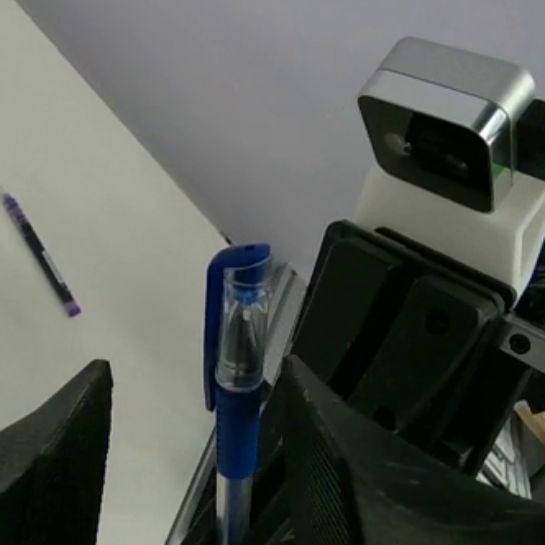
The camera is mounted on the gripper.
Prompt: To look directly at the thin dark purple pen seen at 41,253, should a person facing the camera head-on turn left or right?
Response: right

Prompt: For which would a laser rangefinder at the camera measure a shorter light flight time: the pen cap seen at 235,325 or the thin dark purple pen seen at 41,253?
Response: the pen cap

Prompt: If this photo were printed on thin paper and viewed through the back against a light, would the pen cap seen at 235,325 appear to the left or right of the thin dark purple pen seen at 41,253?
Response: left

Prompt: With one ping from a sonar on the camera, would it pick up the echo off the thin dark purple pen seen at 41,253 before the one off the pen cap seen at 235,325?
Response: no

